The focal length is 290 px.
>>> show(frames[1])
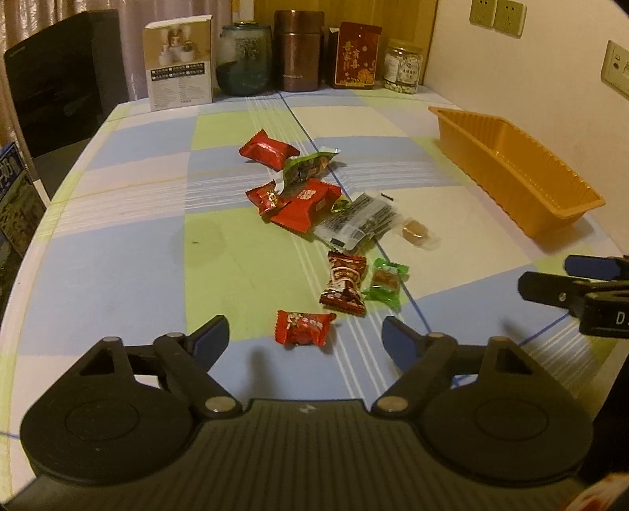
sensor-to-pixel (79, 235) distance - 9.9 inches
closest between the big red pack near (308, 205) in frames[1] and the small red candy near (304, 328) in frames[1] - the small red candy
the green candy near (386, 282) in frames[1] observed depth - 8.8 inches
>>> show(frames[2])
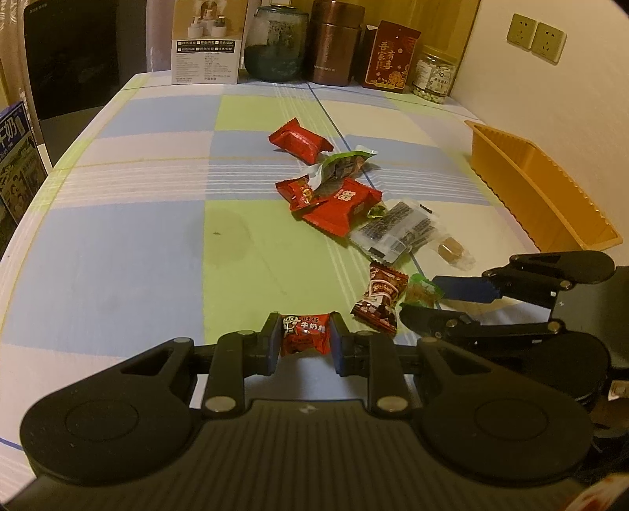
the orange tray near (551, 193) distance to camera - 15.0 inches
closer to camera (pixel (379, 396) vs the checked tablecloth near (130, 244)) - pixel (379, 396)
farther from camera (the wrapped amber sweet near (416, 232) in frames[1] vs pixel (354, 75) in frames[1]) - pixel (354, 75) in frames[1]
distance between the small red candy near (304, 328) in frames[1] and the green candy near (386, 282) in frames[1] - 3.1 inches
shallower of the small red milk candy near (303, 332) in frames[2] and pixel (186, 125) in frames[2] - the small red milk candy near (303, 332) in frames[2]
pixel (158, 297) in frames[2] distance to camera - 7.1 inches
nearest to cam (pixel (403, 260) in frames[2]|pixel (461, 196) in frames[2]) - pixel (403, 260) in frames[2]
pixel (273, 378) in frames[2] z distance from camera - 6.3 inches
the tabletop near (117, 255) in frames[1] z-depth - 9.4 inches
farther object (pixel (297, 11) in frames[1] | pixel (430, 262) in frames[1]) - pixel (297, 11) in frames[1]
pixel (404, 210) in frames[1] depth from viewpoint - 12.1 inches
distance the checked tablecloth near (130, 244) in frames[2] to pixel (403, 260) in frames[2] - 9.0 inches
